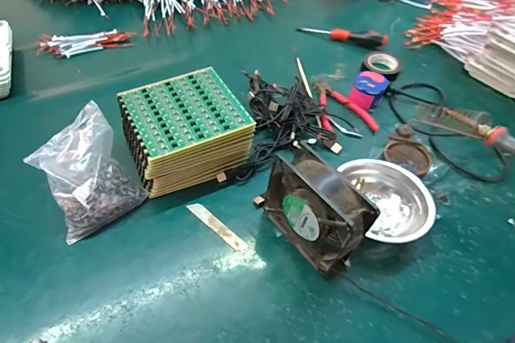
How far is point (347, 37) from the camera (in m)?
0.704
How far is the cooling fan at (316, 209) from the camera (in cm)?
41.1
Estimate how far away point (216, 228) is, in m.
0.467
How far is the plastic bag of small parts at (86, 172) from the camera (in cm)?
47.8
